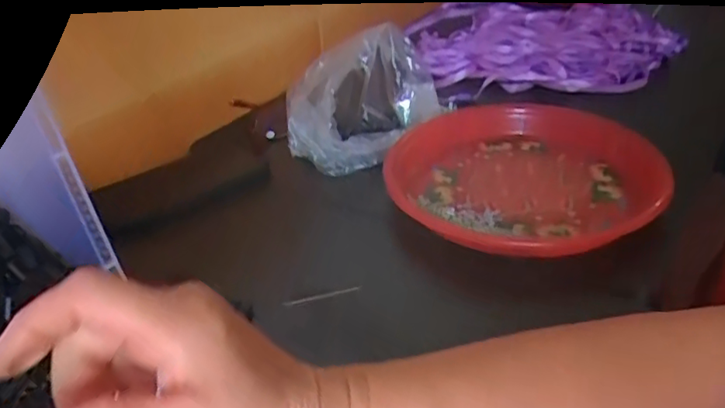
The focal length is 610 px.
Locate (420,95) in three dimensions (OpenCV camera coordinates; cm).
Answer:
(5.7, -10.8, 59.8)

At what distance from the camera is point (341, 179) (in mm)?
596

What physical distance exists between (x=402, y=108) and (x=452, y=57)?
25.4 cm

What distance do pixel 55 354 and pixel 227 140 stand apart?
0.411 m

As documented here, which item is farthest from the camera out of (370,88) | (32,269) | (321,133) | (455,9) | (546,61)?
(455,9)

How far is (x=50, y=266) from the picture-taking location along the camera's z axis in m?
0.419

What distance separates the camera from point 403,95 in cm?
59.5

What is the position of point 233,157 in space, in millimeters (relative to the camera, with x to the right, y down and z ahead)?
(-138, -49, 647)

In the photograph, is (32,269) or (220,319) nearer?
(220,319)

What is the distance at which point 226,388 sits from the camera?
0.723 feet

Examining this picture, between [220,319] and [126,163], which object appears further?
[126,163]

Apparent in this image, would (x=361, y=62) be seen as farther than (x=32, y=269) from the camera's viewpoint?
Yes

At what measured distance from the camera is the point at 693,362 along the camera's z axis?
0.296 m

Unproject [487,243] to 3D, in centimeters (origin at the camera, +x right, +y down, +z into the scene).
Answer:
(9.5, 3.0, 45.8)

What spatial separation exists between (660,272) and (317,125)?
0.939m

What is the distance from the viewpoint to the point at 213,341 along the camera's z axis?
0.223 meters

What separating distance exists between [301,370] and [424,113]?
39.6 centimetres

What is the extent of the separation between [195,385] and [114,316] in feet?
0.129

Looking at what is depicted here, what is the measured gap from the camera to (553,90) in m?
0.727

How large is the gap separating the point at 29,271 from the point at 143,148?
0.258 m

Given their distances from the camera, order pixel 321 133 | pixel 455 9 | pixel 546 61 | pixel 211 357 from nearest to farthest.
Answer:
pixel 211 357 < pixel 321 133 < pixel 546 61 < pixel 455 9

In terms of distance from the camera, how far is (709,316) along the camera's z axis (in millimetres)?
315

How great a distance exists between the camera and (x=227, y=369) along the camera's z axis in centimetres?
22.2
